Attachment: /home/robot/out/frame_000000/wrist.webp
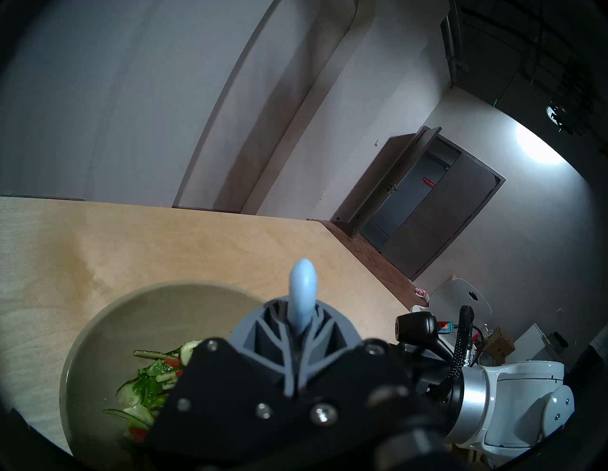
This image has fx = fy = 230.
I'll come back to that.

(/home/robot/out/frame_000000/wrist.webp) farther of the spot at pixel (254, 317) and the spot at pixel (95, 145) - The spot at pixel (95, 145).
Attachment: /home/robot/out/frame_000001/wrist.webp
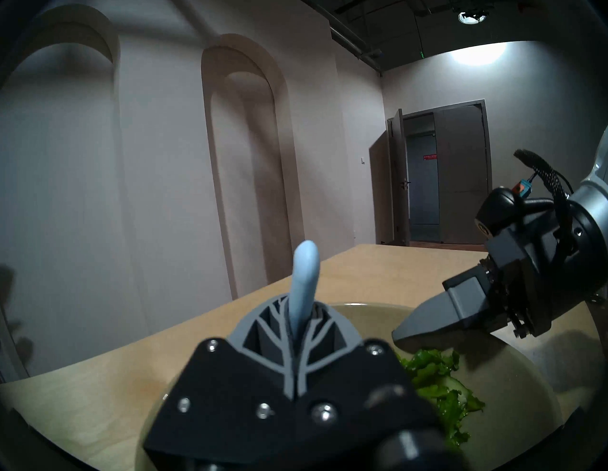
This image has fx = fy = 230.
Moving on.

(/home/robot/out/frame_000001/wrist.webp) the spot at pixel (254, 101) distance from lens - 6.1ft.
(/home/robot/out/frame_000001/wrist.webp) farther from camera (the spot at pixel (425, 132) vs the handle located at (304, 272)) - The spot at pixel (425, 132).
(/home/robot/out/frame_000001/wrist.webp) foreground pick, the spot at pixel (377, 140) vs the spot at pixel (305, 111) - The spot at pixel (305, 111).
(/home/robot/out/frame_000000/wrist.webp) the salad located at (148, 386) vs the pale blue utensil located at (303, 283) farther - The salad.
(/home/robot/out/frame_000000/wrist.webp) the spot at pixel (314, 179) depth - 7.8ft.
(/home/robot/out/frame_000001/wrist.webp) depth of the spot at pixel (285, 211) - 7.0ft.
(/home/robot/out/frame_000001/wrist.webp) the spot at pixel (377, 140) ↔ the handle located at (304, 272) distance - 13.5ft.
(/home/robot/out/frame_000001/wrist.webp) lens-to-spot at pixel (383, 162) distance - 12.8ft.
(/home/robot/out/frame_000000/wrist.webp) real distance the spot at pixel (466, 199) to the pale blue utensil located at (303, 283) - 13.8ft.
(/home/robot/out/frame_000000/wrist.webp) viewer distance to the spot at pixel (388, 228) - 13.5ft.
